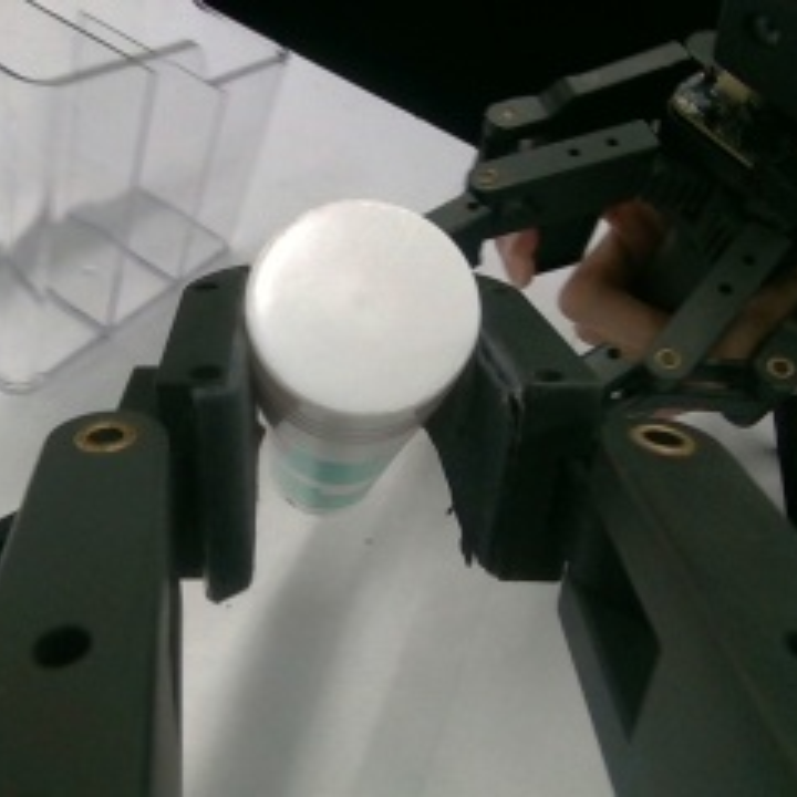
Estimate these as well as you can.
white cap position in the image: <356, 317>
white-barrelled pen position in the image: not visible
